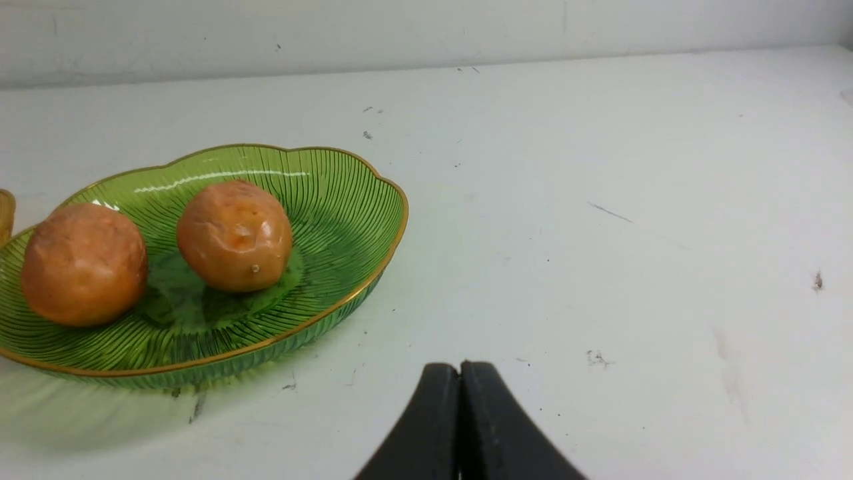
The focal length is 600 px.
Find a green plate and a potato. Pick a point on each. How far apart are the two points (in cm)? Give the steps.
Green plate: at (196, 334), depth ≈ 35.6 cm
Potato: at (235, 235), depth ≈ 35.3 cm
Difference in the image plane ≈ 6.3 cm
Depth difference = 35.6 - 35.3 = 0.3 cm
Distance = √(difference in the image plane² + depth difference²) = √(6.3² + 0.3²) = 6.3 cm
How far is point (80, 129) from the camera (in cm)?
64.7
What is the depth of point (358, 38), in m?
0.747
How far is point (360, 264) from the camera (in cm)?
39.7
